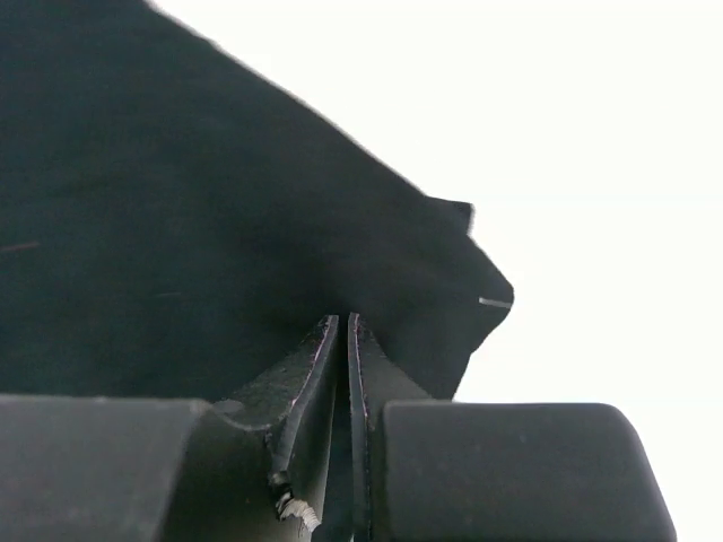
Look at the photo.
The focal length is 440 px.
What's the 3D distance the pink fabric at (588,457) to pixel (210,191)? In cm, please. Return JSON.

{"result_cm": null}

Judging from the image, how far is pixel (481,315) from pixel (562,239)? In cm, please. Return JSON.

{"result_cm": 8.1}

Can the camera see the black fabric right now? Return JSON.

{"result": true}

